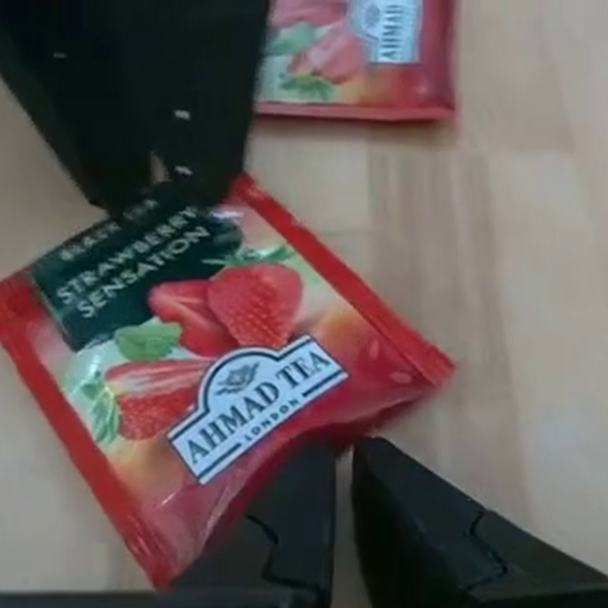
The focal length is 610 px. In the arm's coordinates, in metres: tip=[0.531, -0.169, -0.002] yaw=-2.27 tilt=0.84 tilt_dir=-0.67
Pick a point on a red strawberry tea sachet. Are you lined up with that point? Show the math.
Red strawberry tea sachet: pixel (208, 369)
Spot straight below the gripper: (335, 451)
Gap right in the picture ≈ -0.023 m
Gap up in the picture ≈ 0.013 m
Picture right, in the arm's axes = (cos(yaw), sin(yaw)) = (cos(-2.27), sin(-2.27)) = (-0.644, -0.765)
Picture up, in the arm's axes = (-sin(yaw), cos(yaw)) = (0.765, -0.644)
Move = gap right × picture right + gap up × picture up = -0.023 × (-0.644, -0.765) + 0.013 × (0.765, -0.644) = (0.025, 0.009) m
Target = tip + move = (0.531, -0.169) + (0.025, 0.009) = (0.556, -0.160) m
Length of the move = √(0.025² + 0.009²) = 0.027 m
Lined up (within 0.02 m)? 0.027 ≥ 0.02, so no
